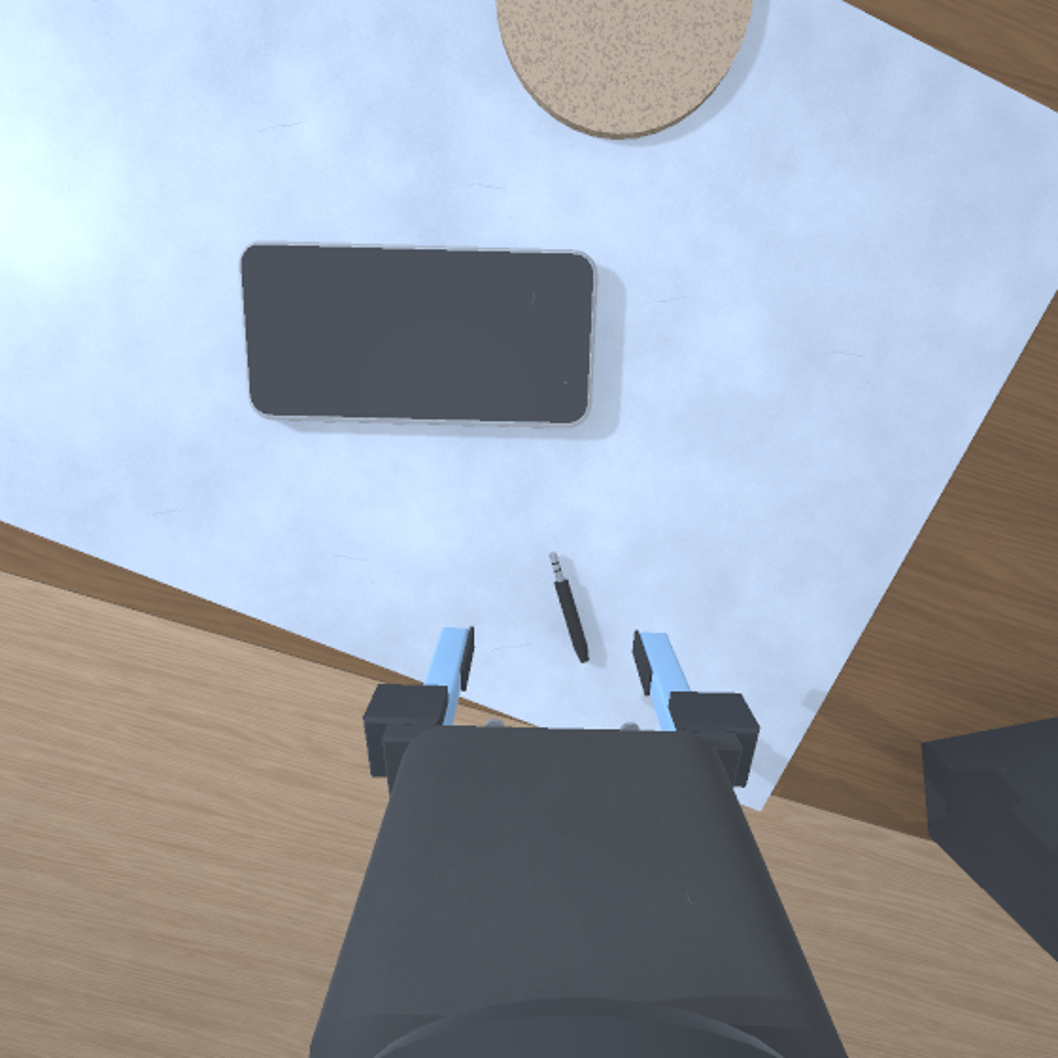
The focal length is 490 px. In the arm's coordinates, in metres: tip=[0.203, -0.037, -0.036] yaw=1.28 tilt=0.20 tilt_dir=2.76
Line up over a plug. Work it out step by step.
Plug: at (569, 611)
Going straight down, the gripper lands at: (548, 599)
Error right in the picture ≈ 0.009 m
Error up in the picture ≈ -0.002 m
Picture right, in the arm's axes = (cos(yaw), sin(yaw)) = (cos(1.28), sin(1.28)) = (0.287, 0.958)
Picture up, in the arm's axes = (-sin(yaw), cos(yaw)) = (-0.958, 0.287)
Move = error right × picture right + error up × picture up = 0.009 × (0.287, 0.958) + (-0.002) × (-0.958, 0.287) = (0.004, 0.008) m
Goal = tip + move = (0.203, -0.037) + (0.004, 0.008) = (0.207, -0.029) m
Distance to move = √(0.004² + 0.008²) = 0.009 m
Lined up to begin with (within 0.02 m)? 0.009 < 0.02, so yes
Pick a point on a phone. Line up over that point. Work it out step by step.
Phone: at (418, 333)
Going straight down, the gripper lands at: (548, 599)
Error right in the picture ≈ -0.058 m
Error up in the picture ≈ 0.116 m
Picture right, in the arm's axes = (cos(yaw), sin(yaw)) = (cos(1.28), sin(1.28)) = (0.287, 0.958)
Picture up, in the arm's axes = (-sin(yaw), cos(yaw)) = (-0.958, 0.287)
Move = error right × picture right + error up × picture up = -0.058 × (0.287, 0.958) + 0.116 × (-0.958, 0.287) = (-0.128, -0.022) m
Goal = tip + move = (0.203, -0.037) + (-0.128, -0.022) = (0.075, -0.059) m
Distance to move = √((-0.128)² + (-0.022)²) = 0.130 m
Lined up to begin with (within 0.02 m)? 0.130 ≥ 0.02, so no
